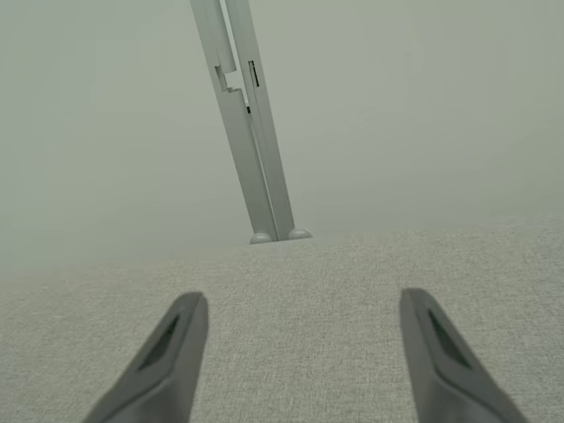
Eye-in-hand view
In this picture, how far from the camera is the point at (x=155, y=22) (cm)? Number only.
70.6
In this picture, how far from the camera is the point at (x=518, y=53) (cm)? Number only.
63.5
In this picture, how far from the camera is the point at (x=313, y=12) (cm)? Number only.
66.4
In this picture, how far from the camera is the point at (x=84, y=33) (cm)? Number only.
73.1
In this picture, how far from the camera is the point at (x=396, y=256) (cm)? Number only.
39.2
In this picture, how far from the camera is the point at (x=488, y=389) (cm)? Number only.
7.5
